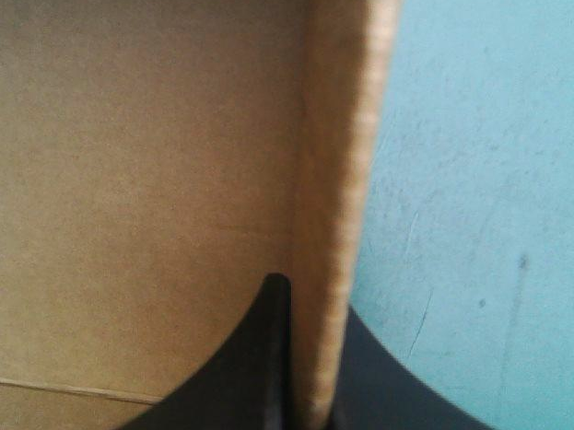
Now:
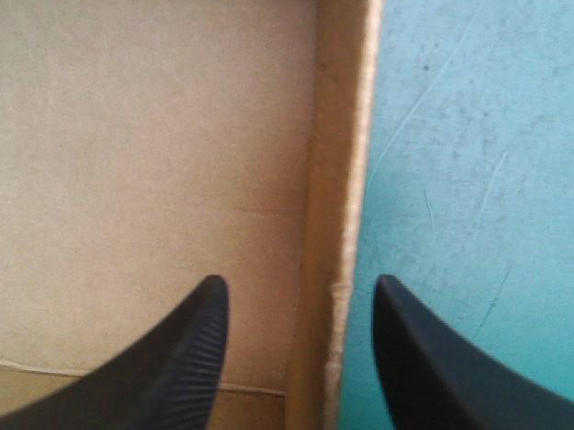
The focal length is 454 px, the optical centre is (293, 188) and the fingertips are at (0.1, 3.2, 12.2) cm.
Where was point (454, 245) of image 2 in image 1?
[392, 275]
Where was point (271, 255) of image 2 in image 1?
[255, 277]
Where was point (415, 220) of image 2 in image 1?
[364, 259]
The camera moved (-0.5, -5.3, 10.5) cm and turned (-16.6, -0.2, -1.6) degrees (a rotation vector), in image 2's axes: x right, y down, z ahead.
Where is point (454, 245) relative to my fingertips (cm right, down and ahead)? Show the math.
Same point in image 1: (392, 275)
Lens distortion: small
Corrected for the turn = (392, 275) rotated by (16.6, 0.2, 1.6) degrees = (392, 145)
Parallax in y = 145 − 245 = -100 px
Pixels from centre = 145 − 188 = -43 px
Depth = (focal length × move down − pixels from centre × move ahead) / parallax = (454 × (-5.3) − (-43) × 10.5) / (-100) = (-2406.2 − (-451.5)) / (-100) = -1954.7 / (-100) = 19.5 cm
Right of the camera = (x − centre x) × depth / focal length = (454 − 293) × 19.5 / 454 = 6.9 cm
Down from the camera = (y − centre y) × depth / focal length = (245 − 188) × 19.5 / 454 = 2.4 cm
From the fingertips = (right, down, depth) − fingertips = (6.9, 2.4, 19.5) − (0.1, 3.2, 12.2) = (6.8, -0.8, 7.3) cm
Would closing now pinch that exact spot? no
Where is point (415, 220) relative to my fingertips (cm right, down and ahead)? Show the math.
Same point in image 1: (364, 259)
Lens distortion: small
Corrected for the turn = (364, 259) rotated by (16.6, 0.2, 1.6) degrees = (365, 129)
Parallax in y = 129 − 220 = -91 px
Pixels from centre = 129 − 188 = -59 px
Depth = (focal length × move down − pixels from centre × move ahead) / parallax = (454 × (-5.3) − (-59) × 10.5) / (-91) = (-2406.2 − (-619.5)) / (-91) = -1786.7 / (-91) = 19.6 cm
Right of the camera = (x − centre x) × depth / focal length = (415 − 293) × 19.6 / 454 = 5.3 cm
Down from the camera = (y − centre y) × depth / focal length = (220 − 188) × 19.6 / 454 = 1.4 cm
From the fingertips = (right, down, depth) − fingertips = (5.3, 1.4, 19.6) − (0.1, 3.2, 12.2) = (5.2, -1.8, 7.4) cm
Would closing now pinch that exact spot? no
